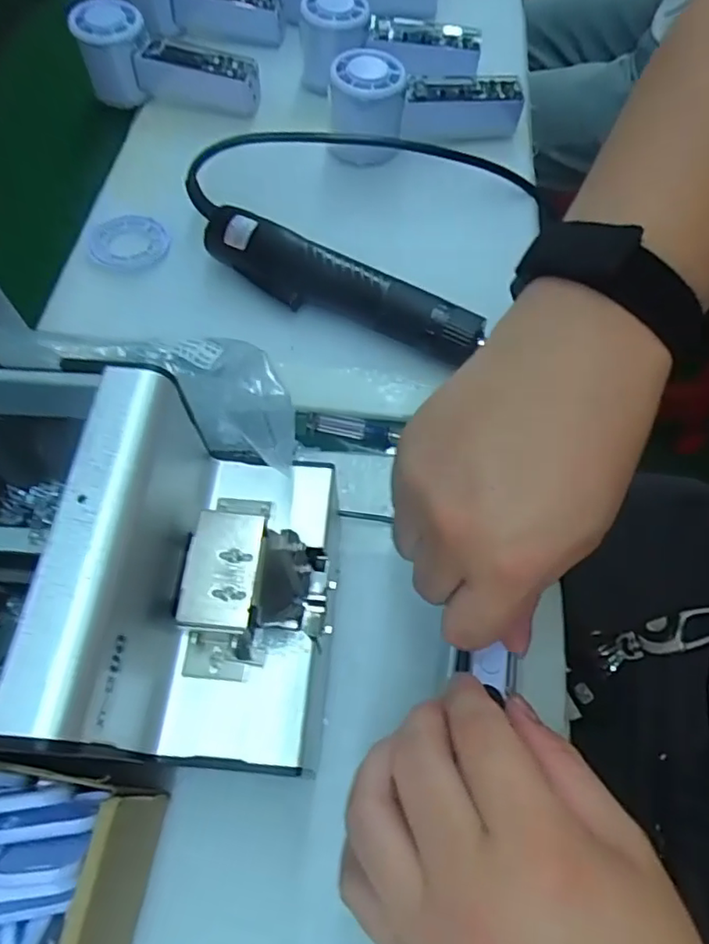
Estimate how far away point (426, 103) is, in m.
0.433
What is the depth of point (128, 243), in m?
0.438
